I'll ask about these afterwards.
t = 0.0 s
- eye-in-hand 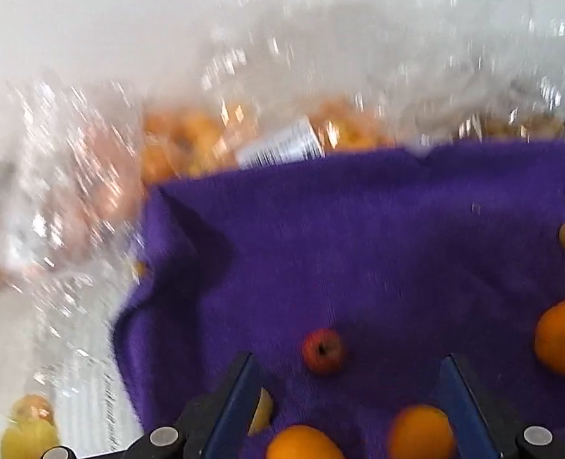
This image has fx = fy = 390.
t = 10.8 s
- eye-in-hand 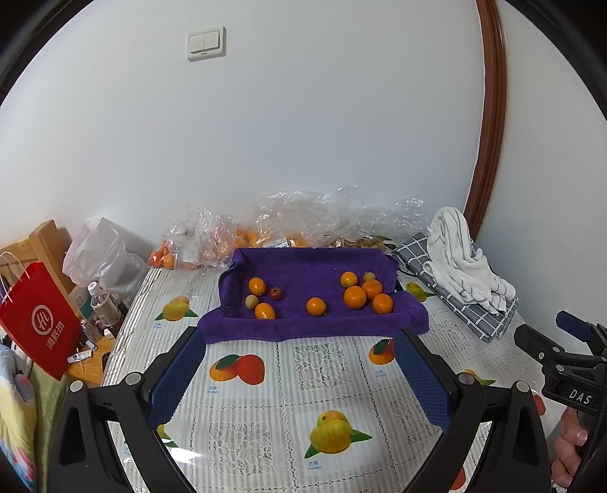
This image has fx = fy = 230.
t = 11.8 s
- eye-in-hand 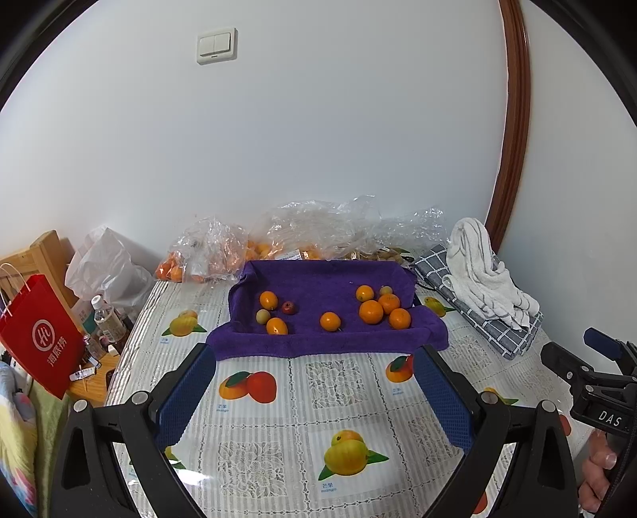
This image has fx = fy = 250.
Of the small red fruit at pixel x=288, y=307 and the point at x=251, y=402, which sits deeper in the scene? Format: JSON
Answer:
{"answer": "small red fruit at pixel x=288, y=307"}
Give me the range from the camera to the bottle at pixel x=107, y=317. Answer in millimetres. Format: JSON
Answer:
{"answer_mm": 392}
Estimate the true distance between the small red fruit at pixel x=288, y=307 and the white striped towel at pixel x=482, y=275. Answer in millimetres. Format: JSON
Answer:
{"answer_mm": 390}
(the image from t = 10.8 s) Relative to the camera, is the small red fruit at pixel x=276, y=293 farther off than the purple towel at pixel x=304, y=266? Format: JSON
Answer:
{"answer": false}
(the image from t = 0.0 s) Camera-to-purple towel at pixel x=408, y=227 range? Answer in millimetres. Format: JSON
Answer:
{"answer_mm": 247}
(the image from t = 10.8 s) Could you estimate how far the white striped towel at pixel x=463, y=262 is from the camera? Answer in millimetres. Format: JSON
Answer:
{"answer_mm": 405}
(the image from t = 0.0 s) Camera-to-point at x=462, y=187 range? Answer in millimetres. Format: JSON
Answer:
{"answer_mm": 260}
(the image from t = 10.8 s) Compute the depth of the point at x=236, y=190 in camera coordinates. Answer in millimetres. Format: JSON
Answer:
{"answer_mm": 551}
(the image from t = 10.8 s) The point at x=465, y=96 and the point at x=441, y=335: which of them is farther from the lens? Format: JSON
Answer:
{"answer": "point at x=465, y=96"}
